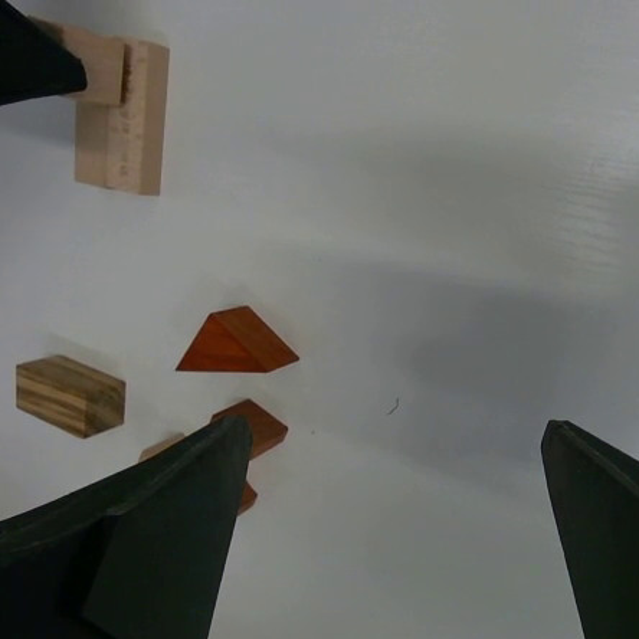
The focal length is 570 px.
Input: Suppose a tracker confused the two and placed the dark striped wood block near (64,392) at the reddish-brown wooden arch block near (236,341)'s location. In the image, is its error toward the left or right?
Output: Right
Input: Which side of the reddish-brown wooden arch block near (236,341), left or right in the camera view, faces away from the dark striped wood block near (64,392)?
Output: Right
